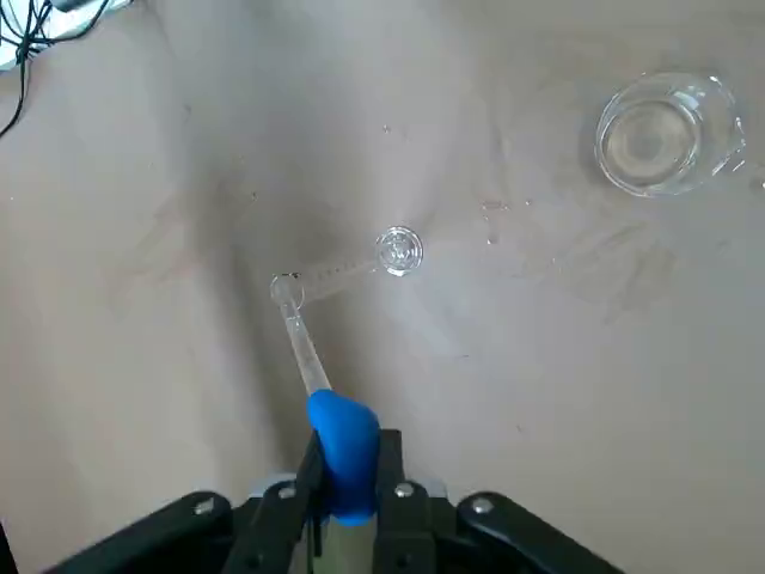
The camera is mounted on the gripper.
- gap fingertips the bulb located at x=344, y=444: 26 millimetres
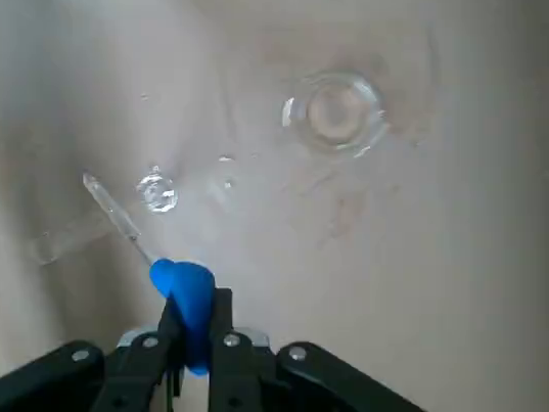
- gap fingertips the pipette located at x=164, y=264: 24 millimetres
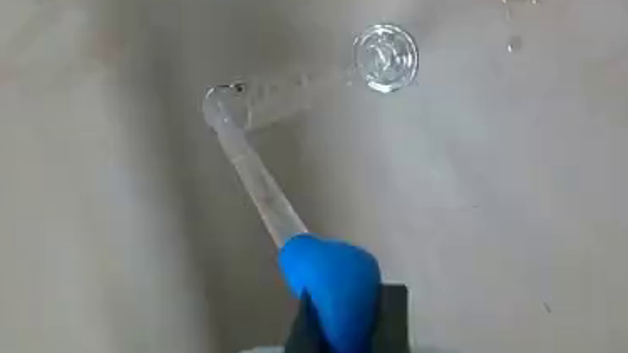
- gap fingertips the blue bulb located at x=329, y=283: 24 millimetres
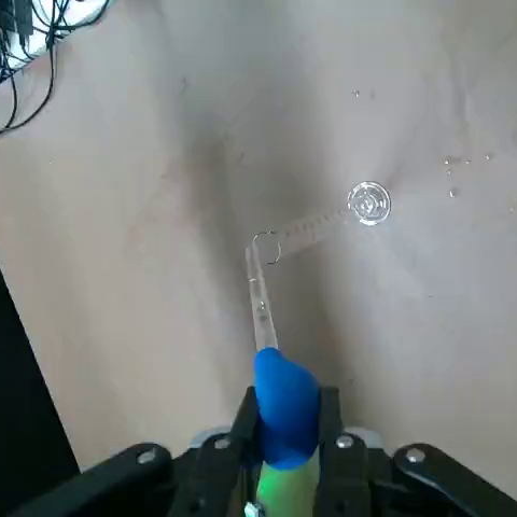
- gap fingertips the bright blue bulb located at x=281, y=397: 25 millimetres
